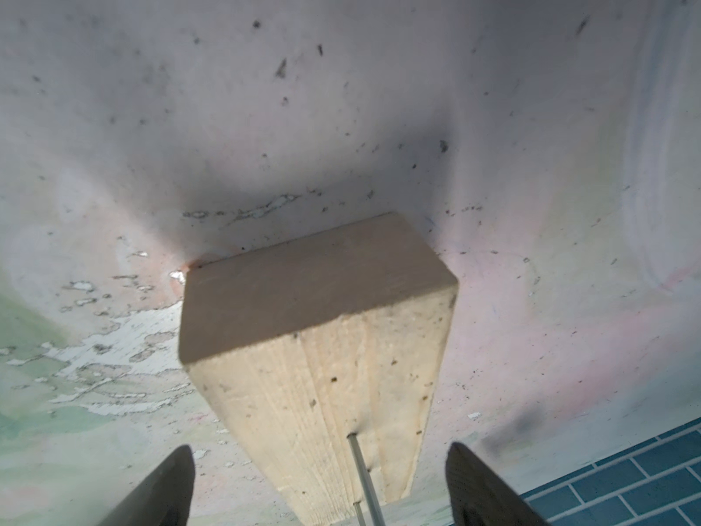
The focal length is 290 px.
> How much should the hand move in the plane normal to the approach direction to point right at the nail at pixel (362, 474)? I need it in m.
0.019 m to the right, 0.039 m down
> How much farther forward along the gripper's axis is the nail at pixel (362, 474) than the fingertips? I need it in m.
0.017 m
